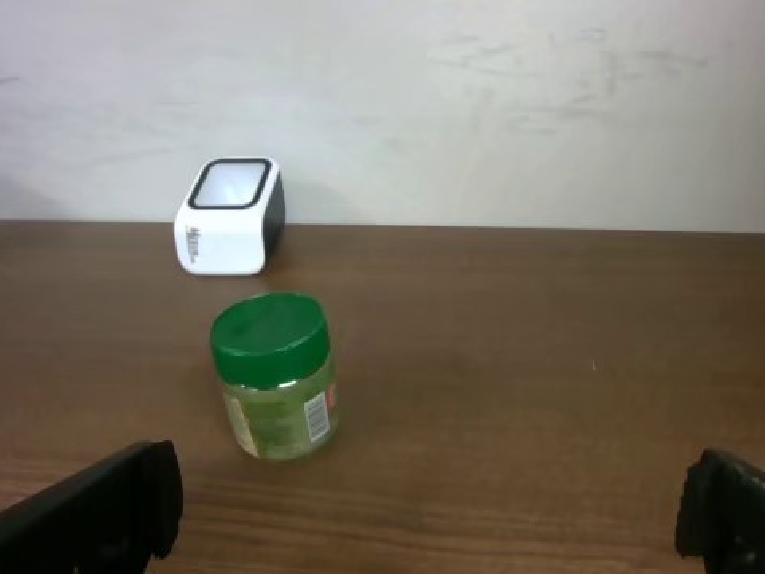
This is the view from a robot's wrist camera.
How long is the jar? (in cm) about 10.0 cm
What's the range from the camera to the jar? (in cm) about 29.0 cm
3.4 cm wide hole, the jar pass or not no
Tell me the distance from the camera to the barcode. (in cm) about 30.3 cm
